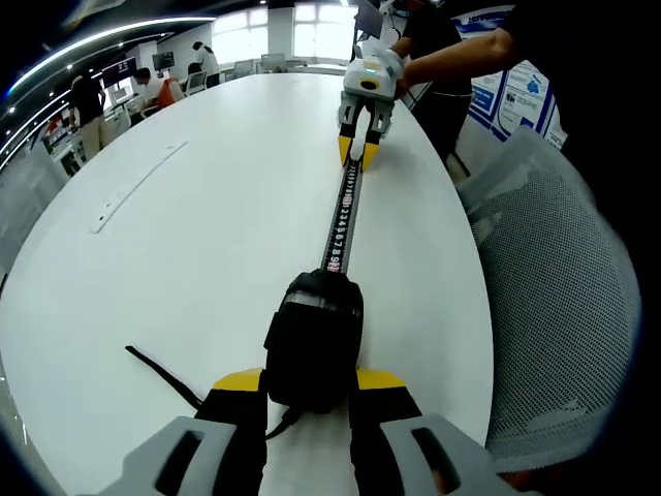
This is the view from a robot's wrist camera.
the surface at column 326, row 131 distance from lens: 41.4 cm
the surface at column 166, row 218 range from camera: 24.5 cm
the surface at column 234, row 228 camera distance: 23.9 cm
the surface at column 486, row 364 depth value: 16.1 cm
